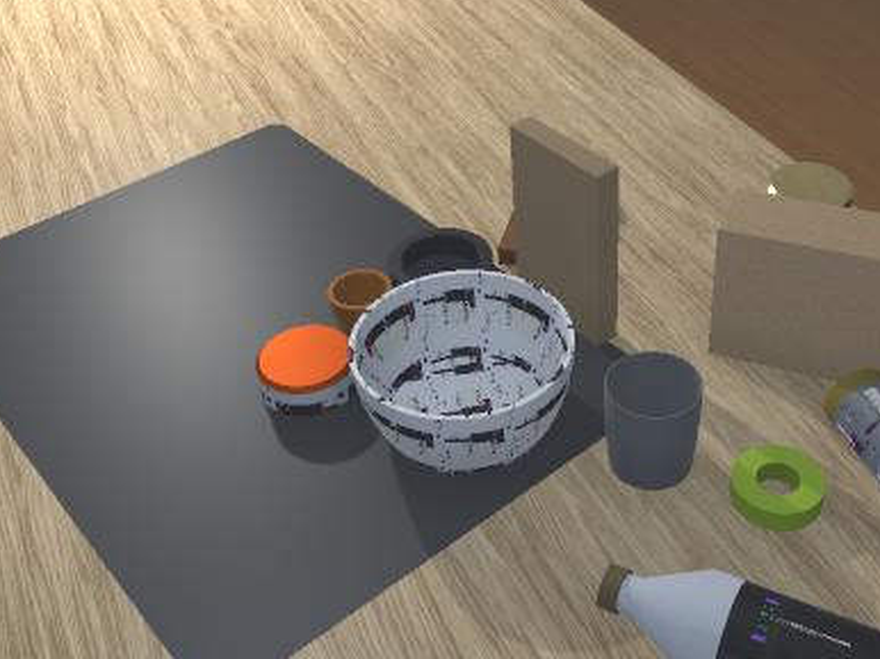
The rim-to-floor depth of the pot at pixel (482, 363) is 7.6 centimeters.
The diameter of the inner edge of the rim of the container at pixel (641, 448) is 7.0 centimeters.
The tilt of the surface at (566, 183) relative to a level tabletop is 90°.
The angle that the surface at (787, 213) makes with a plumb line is 90°.
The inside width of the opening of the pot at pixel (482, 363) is 16.9 centimeters.
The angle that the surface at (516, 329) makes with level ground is 73°.
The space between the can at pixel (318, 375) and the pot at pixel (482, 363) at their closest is 1.5 centimeters.
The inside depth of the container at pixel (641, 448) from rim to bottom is 7.6 centimeters.
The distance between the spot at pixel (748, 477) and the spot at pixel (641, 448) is 8.5 centimeters.
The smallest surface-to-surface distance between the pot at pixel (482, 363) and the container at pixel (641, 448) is 3.1 centimeters.
